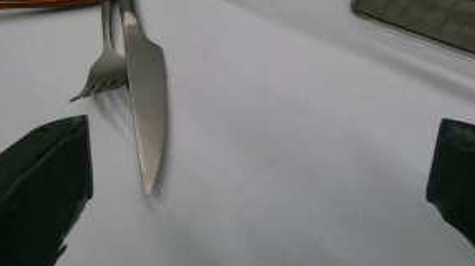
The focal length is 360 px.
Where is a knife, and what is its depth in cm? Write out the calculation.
Pixel: (143, 52)
Edges: (128, 69), (162, 65)
Size in the image = √((162 - 128)² + (69 - 65)²) = 34 px
Physical size ≈ 1.9 cm
Depth = focal length · physical size / size in the image = 360 · 1.9 / 34 = 20.1 cm
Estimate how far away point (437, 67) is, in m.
0.177
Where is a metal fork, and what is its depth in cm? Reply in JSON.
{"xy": [108, 68], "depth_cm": 20.2}
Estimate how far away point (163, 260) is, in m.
0.132
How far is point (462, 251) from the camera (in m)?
0.121
